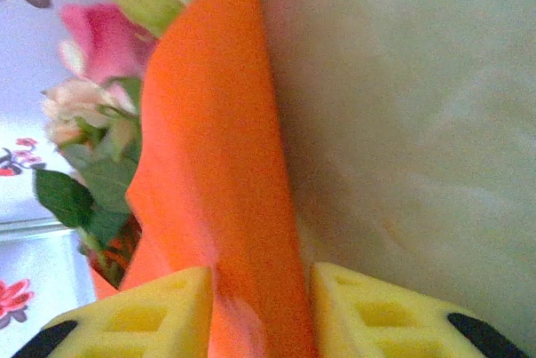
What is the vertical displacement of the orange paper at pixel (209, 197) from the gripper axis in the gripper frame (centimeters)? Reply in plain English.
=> The vertical component of the orange paper at pixel (209, 197)'s offset from the gripper axis, in the wrist image, is 2.0 cm up.
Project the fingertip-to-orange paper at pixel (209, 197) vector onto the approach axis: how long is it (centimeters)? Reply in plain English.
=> The approach depth from the fingertips to the orange paper at pixel (209, 197) is about 0.9 cm.
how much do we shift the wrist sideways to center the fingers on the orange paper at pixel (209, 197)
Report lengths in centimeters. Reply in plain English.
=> The lateral offset of the orange paper at pixel (209, 197) from the gripper fingertips is 1.4 cm left.
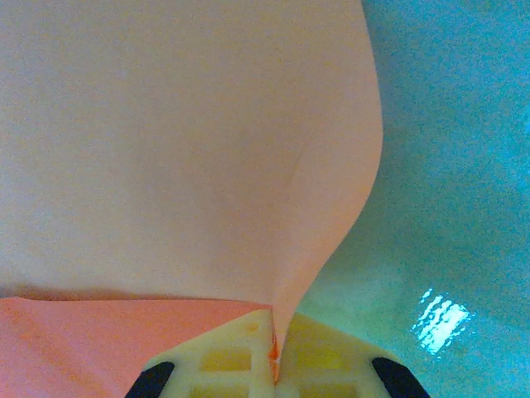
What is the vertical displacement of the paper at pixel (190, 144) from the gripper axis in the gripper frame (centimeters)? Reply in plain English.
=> The vertical component of the paper at pixel (190, 144)'s offset from the gripper axis, in the wrist image, is 4.8 cm up.
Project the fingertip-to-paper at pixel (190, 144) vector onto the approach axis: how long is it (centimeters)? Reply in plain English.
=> The approach depth from the fingertips to the paper at pixel (190, 144) is about 1.9 cm.
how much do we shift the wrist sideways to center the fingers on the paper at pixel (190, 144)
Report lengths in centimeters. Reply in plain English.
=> The lateral offset of the paper at pixel (190, 144) from the gripper fingertips is 2.3 cm left.
